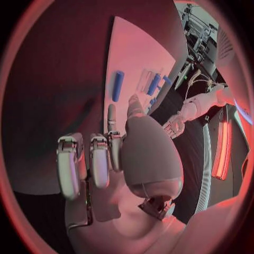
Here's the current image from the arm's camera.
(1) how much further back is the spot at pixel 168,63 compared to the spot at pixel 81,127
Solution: around 3.2 in
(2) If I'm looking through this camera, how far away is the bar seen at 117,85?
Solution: around 4.8 in
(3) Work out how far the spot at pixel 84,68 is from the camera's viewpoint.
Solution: around 3.1 in
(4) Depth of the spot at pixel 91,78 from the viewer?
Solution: around 3.8 in
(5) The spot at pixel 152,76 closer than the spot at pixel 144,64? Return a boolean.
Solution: false
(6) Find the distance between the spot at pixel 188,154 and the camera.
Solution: around 46.4 in
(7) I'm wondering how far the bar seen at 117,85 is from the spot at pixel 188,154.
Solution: around 73.0 in
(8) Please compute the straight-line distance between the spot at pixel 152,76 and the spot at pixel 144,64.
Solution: around 1.8 in
